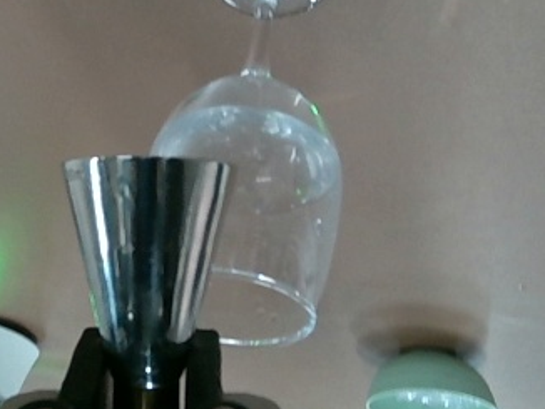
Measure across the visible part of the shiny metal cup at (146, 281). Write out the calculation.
True size ≈ 5.2 cm
Edges: (146, 157), (146, 388)
Size in the image = 388 - 157 = 231 px
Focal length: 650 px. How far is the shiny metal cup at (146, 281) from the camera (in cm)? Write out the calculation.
Depth = focal length · true size / size in the image = 650 · 5.2 / 231 = 14.6 cm
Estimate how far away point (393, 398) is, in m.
0.718
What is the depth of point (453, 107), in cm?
40.2
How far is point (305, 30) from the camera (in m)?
0.371
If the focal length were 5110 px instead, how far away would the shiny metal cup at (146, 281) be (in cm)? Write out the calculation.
Depth = focal length · true size / size in the image = 5110 · 5.2 / 231 = 115.0 cm
